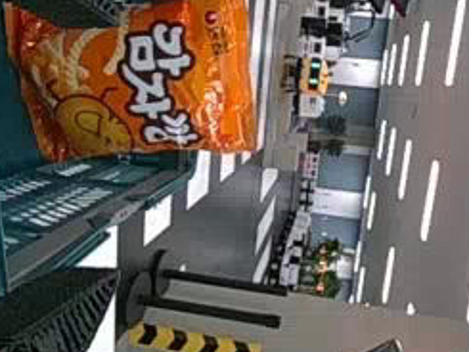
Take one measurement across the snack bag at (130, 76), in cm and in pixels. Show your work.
Actual span ≈ 21.8 cm
Opposite edges: (21, 87), (248, 65)
Apparent span = √((248 - 21)² + (87 - 65)²) = 228 px
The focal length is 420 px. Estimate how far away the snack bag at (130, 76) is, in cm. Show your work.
Distance = focal length · actual span / apparent span = 420 · 21.8 / 228 = 40.2 cm
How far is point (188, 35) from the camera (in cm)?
37.4
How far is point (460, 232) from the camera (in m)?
4.802
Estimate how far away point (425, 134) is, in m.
7.115
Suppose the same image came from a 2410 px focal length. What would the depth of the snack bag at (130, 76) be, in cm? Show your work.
Distance = focal length · actual span / apparent span = 2410 · 21.8 / 228 = 230.4 cm
